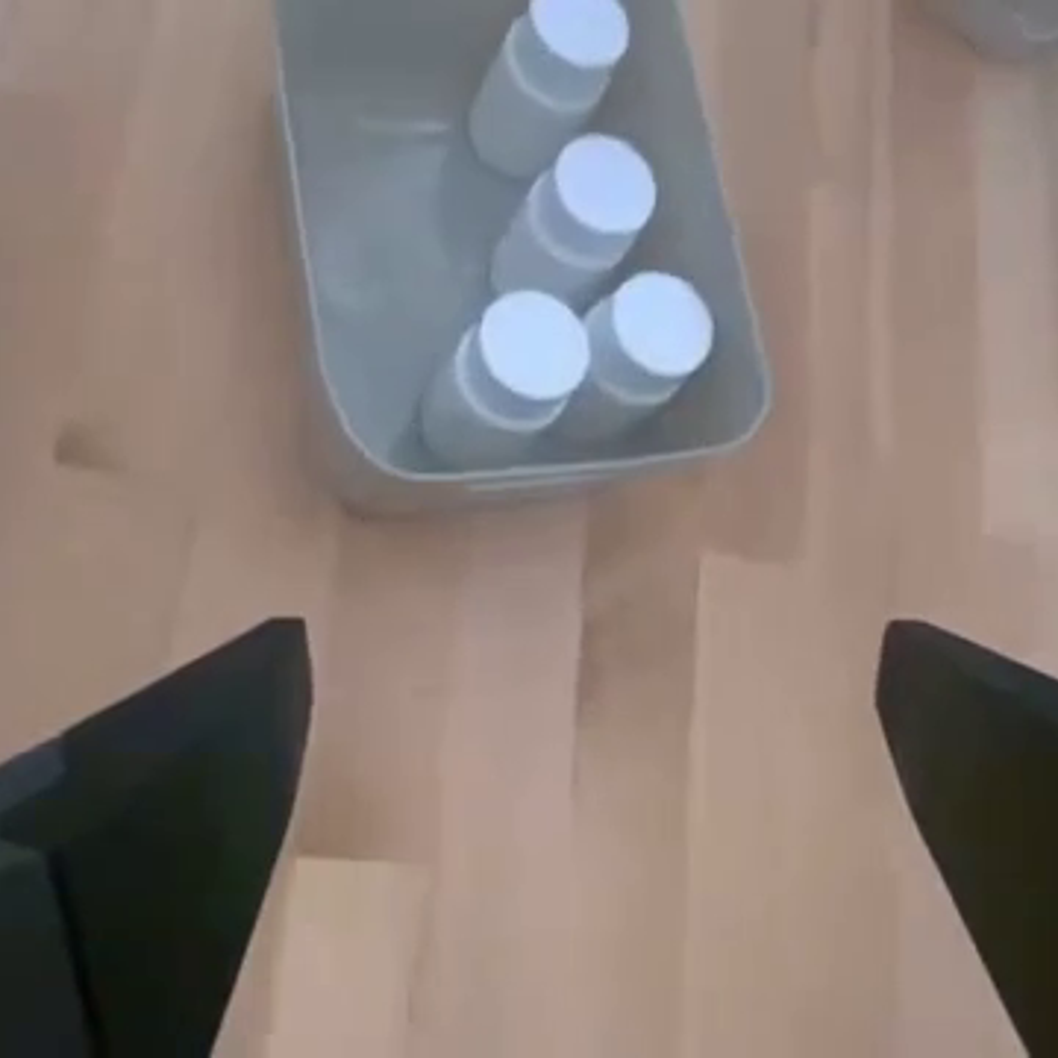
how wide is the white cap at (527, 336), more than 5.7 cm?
nope

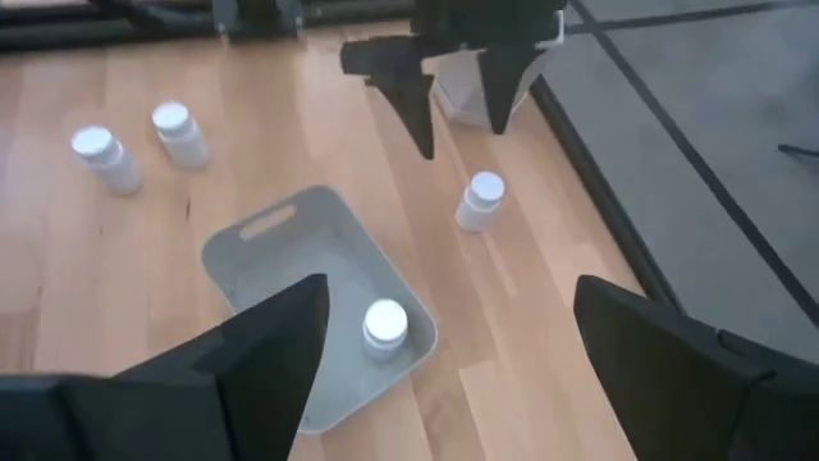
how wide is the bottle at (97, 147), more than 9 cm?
nope

